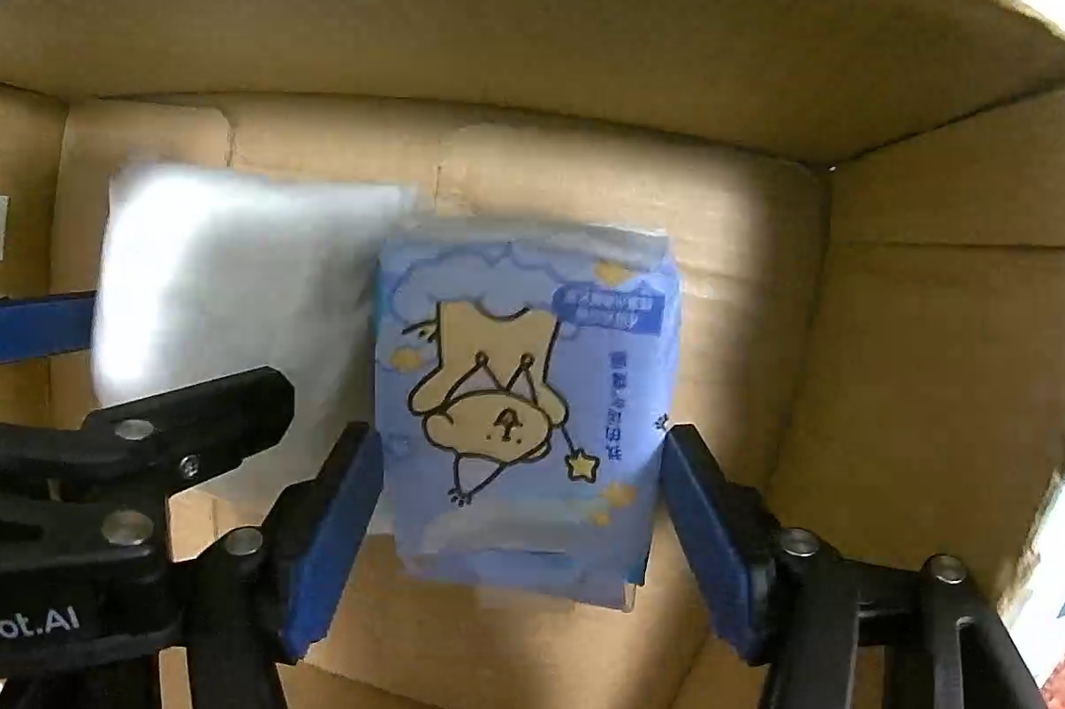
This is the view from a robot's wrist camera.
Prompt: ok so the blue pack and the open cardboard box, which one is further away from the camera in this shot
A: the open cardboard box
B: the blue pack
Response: B

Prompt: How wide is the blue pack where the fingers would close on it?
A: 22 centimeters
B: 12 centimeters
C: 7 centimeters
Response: C

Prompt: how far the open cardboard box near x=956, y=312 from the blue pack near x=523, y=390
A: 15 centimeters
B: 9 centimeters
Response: B

